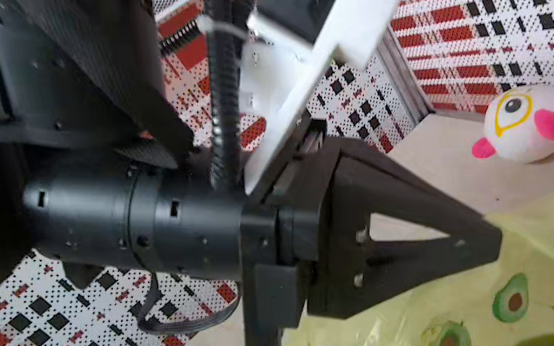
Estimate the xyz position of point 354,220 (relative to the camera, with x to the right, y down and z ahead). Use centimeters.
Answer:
(3.4, 1.9, 17.8)

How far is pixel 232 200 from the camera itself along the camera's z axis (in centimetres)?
19.0

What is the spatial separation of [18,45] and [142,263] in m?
0.10

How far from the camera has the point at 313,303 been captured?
0.20 metres

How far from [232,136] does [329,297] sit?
0.08 m

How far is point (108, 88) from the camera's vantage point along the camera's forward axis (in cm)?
17.7

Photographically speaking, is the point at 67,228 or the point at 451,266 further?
the point at 67,228

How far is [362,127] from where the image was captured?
822 mm

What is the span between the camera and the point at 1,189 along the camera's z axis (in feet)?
0.68

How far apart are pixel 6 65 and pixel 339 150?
0.433 feet

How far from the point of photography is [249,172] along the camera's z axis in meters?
0.18

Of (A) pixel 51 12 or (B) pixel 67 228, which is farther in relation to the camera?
(B) pixel 67 228

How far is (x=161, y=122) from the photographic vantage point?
0.19 m

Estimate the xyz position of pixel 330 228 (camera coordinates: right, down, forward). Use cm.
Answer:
(2.4, 2.2, 18.1)

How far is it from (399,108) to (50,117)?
744 millimetres

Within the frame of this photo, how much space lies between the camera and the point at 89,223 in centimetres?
20.8

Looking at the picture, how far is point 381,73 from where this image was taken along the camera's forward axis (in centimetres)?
81.3

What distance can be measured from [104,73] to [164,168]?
0.151 ft

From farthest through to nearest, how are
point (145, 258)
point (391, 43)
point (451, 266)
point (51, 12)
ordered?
point (391, 43), point (145, 258), point (451, 266), point (51, 12)

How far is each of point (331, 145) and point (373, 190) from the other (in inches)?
1.38

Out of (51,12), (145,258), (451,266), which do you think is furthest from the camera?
(145,258)

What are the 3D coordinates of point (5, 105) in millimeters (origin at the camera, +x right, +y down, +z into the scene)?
(-102, -25, 190)

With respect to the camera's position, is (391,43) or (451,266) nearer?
(451,266)
